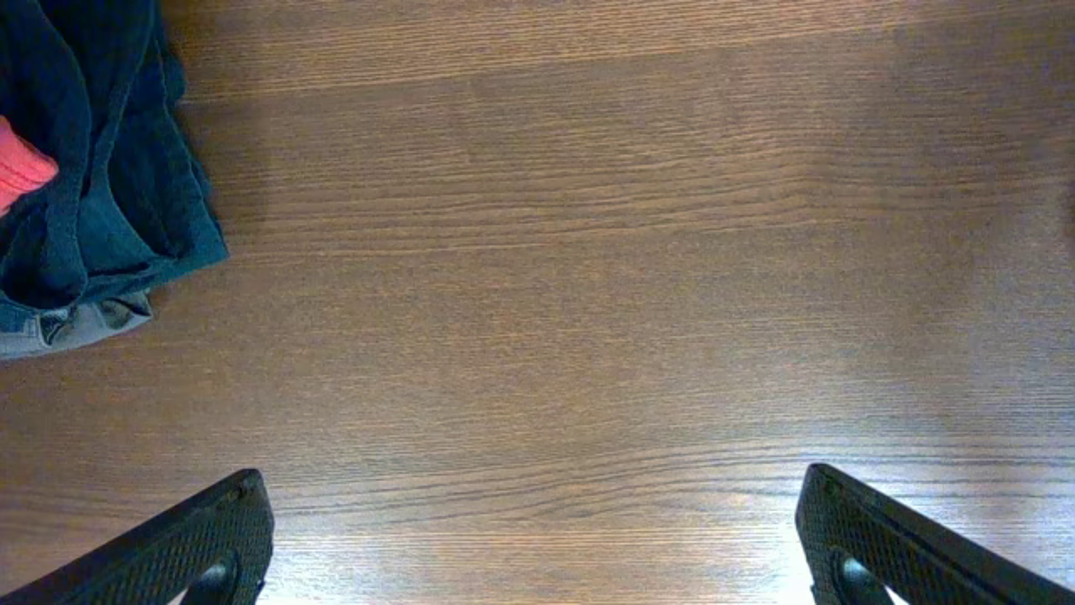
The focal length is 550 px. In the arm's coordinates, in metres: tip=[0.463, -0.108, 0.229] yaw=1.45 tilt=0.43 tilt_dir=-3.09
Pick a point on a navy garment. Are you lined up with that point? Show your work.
Navy garment: at (106, 234)
Spot straight below the gripper: (567, 345)
Offset right in the picture ~ -0.242 m
Offset up in the picture ~ 0.061 m
Picture right, in the arm's axes = (cos(yaw), sin(yaw)) = (cos(1.45), sin(1.45)) = (0.121, 0.993)
Picture up, in the arm's axes = (-sin(yaw), cos(yaw)) = (-0.993, 0.121)
Move = offset right * picture right + offset up * picture up = -0.242 * (0.121, 0.993) + 0.061 * (-0.993, 0.121) = (-0.090, -0.233) m
New position = tip + move = (0.463, -0.108) + (-0.090, -0.233) = (0.373, -0.341) m
Distance to move = sqrt((-0.090)**2 + (-0.233)**2) = 0.250 m
Lined up (within 0.02 m)? 0.250 >= 0.02, so no
